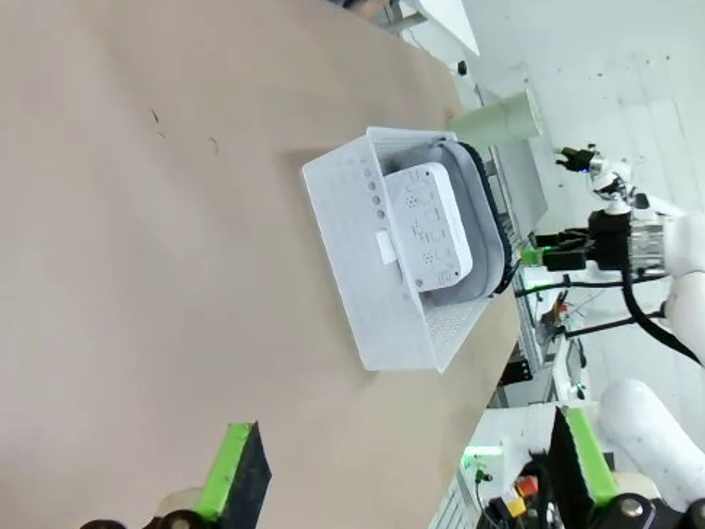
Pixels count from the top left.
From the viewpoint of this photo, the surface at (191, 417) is 28.5 cm away.
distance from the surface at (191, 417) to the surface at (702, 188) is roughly 319.8 cm
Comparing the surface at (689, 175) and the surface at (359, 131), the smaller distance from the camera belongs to the surface at (359, 131).
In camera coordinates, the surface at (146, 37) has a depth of 31.4 cm.
